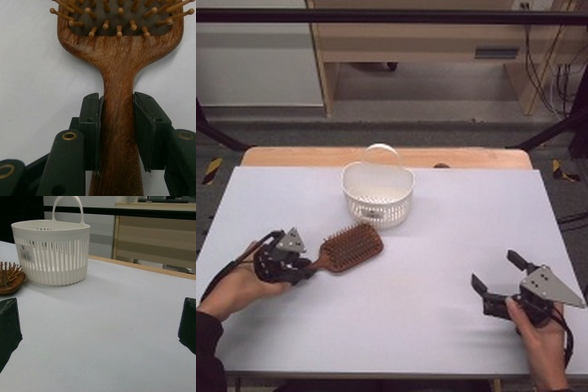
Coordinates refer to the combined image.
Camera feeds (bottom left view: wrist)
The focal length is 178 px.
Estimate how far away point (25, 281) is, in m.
0.346
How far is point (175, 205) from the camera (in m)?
1.184
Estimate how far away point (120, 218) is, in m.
1.391
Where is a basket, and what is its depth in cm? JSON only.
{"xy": [51, 253], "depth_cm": 29.4}
